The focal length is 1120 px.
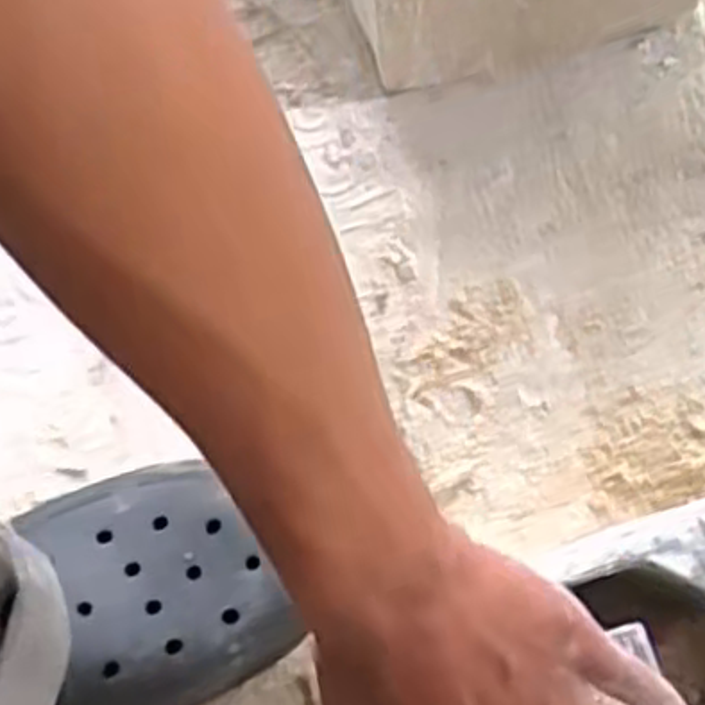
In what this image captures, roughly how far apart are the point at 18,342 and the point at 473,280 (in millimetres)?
250

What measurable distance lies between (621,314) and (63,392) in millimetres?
304

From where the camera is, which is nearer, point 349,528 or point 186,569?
point 349,528

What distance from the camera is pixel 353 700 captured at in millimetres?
381

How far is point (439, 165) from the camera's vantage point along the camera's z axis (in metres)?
0.65

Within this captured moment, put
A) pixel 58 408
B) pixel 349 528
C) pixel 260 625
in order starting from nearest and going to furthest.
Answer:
1. pixel 349 528
2. pixel 260 625
3. pixel 58 408

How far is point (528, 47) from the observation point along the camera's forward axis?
2.158ft

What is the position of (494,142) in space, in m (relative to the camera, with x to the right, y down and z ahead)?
(0.083, -0.122, 0.646)

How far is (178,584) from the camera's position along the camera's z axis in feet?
1.67

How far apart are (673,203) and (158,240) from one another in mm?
466

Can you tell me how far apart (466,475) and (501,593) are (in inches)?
8.47

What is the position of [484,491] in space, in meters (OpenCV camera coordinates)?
(0.069, 0.073, 0.586)

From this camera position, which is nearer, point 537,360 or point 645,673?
point 645,673

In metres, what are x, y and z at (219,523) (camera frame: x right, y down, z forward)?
(-0.060, 0.078, 0.520)

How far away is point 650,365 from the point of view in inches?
23.76

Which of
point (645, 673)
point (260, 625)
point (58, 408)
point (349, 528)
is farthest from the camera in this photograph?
point (58, 408)

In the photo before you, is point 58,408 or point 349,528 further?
point 58,408

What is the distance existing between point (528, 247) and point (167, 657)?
0.29 meters

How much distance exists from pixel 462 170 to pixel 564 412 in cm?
15.4

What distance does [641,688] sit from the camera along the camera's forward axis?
0.40 m

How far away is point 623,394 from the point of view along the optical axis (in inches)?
23.55

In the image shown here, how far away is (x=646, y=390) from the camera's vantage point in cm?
59.8

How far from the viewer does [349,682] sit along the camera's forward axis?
0.37 metres
